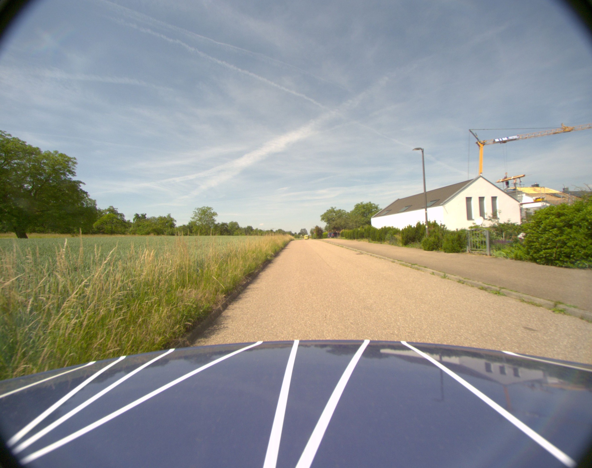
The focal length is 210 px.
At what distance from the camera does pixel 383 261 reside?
1080cm

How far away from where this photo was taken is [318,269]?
9445 millimetres

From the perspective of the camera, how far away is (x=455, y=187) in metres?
23.2

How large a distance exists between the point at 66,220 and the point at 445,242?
46.3m

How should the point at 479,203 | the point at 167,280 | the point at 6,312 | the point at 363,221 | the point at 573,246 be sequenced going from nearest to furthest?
1. the point at 6,312
2. the point at 167,280
3. the point at 573,246
4. the point at 479,203
5. the point at 363,221

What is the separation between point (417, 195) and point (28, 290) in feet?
112

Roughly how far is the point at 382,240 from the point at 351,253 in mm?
6374

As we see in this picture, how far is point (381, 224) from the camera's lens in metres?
29.9

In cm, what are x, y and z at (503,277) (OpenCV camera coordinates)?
(596, 120, 602)

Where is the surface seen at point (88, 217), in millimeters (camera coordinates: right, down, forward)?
(-34859, -3112, 34771)

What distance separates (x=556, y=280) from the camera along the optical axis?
5.45 metres

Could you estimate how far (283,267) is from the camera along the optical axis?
33.9 feet

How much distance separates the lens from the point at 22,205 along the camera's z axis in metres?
30.0

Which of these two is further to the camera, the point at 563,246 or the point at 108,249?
the point at 108,249

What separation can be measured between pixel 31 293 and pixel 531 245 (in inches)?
442

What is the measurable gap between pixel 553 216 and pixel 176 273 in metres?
10.5

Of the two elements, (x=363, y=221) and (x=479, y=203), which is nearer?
(x=479, y=203)

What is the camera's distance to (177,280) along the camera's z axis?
411cm

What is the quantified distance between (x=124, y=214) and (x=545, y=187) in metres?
103

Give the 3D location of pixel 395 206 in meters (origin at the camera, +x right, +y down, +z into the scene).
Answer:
(14.57, -4.43, 30.96)

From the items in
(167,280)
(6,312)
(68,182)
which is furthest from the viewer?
(68,182)

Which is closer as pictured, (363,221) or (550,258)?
(550,258)

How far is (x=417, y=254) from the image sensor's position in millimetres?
11720
